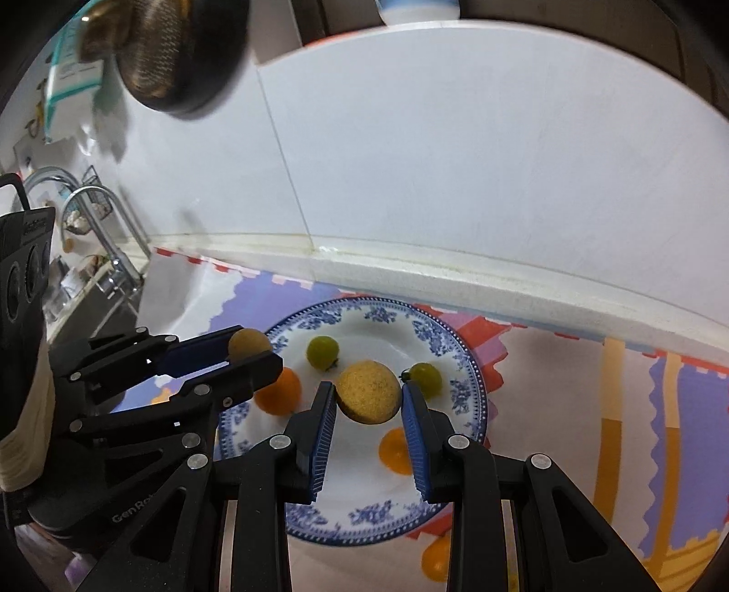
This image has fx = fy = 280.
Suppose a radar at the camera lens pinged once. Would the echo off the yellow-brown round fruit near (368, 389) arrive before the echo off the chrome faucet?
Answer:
yes
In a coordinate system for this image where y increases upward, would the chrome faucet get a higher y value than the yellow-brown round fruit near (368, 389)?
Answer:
yes
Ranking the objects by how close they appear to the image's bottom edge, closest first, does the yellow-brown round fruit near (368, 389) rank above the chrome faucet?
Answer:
yes
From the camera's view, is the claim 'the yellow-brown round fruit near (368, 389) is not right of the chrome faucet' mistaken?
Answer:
yes
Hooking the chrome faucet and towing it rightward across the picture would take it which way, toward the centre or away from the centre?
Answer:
toward the centre
